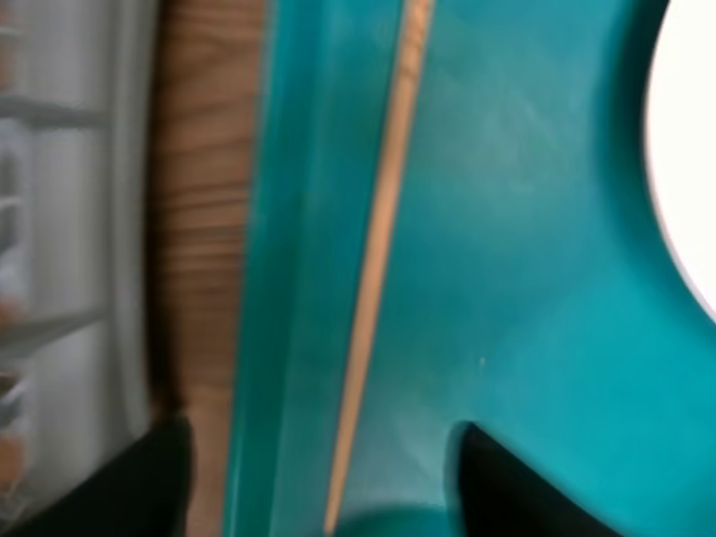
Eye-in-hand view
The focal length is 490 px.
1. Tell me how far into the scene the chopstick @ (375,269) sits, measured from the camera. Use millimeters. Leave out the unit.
176
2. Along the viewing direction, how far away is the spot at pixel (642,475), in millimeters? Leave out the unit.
183
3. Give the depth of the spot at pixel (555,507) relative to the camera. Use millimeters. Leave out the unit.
64
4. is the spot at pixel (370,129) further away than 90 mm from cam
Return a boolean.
true
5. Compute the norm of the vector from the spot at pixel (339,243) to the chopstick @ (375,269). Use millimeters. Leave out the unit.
16
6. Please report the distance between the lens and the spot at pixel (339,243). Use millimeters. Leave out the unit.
177
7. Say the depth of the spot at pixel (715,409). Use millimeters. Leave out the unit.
177
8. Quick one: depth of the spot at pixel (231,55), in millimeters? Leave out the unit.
171
